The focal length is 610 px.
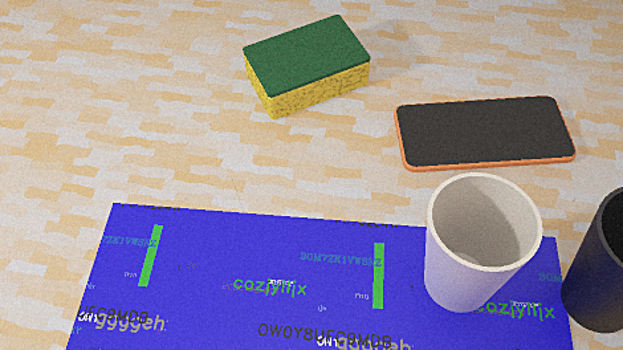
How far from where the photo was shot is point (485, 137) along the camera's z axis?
1.839ft

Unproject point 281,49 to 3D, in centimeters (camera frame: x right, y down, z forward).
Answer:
(-2.9, -12.2, 58.1)

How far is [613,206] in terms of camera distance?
420mm

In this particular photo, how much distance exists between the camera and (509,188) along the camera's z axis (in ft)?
1.391

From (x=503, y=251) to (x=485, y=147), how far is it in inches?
4.94

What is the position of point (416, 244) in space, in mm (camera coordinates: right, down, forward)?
(87, 57, 511)

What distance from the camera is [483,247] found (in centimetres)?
48.2

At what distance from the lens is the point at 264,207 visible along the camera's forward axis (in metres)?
0.534

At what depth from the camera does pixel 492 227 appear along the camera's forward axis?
46.1 centimetres

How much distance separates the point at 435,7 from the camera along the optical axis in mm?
667

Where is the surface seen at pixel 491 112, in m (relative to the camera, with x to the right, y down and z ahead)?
(0.169, -0.060, 0.576)

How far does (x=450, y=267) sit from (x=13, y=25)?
1.812 feet

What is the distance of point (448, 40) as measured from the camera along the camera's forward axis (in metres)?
0.639

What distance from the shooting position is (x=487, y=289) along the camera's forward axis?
0.425 metres
